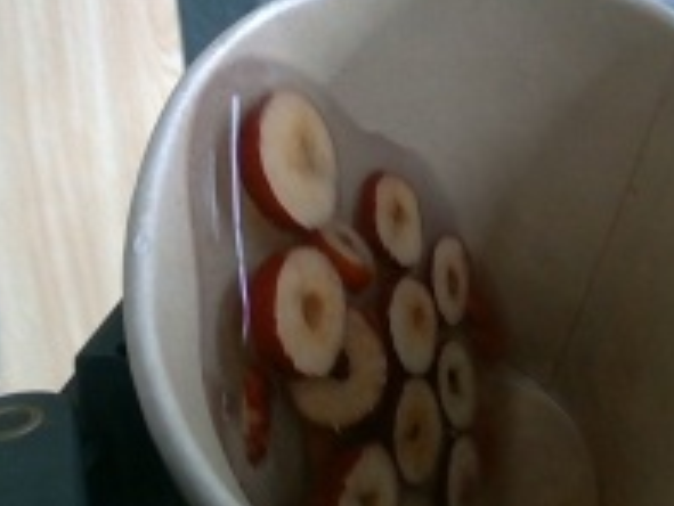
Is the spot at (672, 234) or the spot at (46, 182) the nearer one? spot at (672, 234)
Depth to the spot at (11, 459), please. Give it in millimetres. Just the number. 65
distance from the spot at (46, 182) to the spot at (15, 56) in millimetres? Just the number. 67
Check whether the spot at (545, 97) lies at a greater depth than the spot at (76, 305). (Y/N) N.
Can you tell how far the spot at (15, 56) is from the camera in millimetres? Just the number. 391
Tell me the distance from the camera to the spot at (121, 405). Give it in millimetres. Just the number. 77
